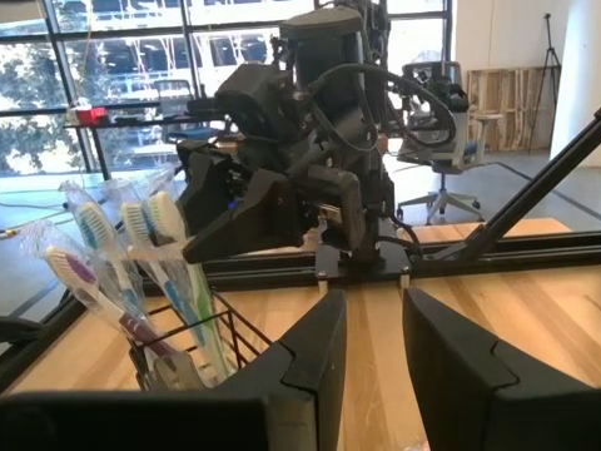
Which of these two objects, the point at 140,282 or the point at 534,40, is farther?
the point at 534,40

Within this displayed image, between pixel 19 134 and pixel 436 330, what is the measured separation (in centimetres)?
502.0

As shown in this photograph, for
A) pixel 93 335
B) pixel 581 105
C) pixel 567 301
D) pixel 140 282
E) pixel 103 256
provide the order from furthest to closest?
1. pixel 581 105
2. pixel 93 335
3. pixel 567 301
4. pixel 140 282
5. pixel 103 256

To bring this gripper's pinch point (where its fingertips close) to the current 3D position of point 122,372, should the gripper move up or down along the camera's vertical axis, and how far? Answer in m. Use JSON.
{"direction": "down", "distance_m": 0.127}

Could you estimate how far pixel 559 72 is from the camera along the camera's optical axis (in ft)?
12.347

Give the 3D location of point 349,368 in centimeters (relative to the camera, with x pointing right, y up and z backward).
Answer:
(4.8, -13.7, -38.4)

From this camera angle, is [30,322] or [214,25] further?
[214,25]

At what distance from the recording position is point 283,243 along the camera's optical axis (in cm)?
29.6

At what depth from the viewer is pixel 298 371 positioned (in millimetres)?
63

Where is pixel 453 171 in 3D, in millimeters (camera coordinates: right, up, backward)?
(1002, 356, -2562)

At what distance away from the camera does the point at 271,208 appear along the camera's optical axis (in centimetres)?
28.0

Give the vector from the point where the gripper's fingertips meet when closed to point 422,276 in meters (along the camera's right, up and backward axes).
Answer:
(0.143, -0.048, -0.422)

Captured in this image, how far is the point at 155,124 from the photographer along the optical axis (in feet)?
12.495

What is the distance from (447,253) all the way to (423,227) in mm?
161

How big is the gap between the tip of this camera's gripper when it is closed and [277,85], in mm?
212

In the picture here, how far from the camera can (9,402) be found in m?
0.037

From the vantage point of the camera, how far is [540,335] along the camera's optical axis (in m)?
0.391

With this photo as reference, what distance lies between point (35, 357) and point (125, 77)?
400.1 centimetres

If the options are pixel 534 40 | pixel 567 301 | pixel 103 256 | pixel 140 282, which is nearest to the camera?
pixel 103 256

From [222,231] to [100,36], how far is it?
4.319 meters

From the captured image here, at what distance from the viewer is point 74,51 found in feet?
12.792

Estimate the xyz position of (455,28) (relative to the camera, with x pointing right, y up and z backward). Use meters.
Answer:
(1.528, 1.951, -3.867)

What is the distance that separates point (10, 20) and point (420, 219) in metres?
4.014

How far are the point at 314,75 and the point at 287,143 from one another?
0.063m

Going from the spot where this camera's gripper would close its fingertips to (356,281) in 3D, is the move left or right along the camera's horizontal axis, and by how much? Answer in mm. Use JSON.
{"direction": "right", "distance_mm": 53}

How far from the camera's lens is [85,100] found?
4018mm
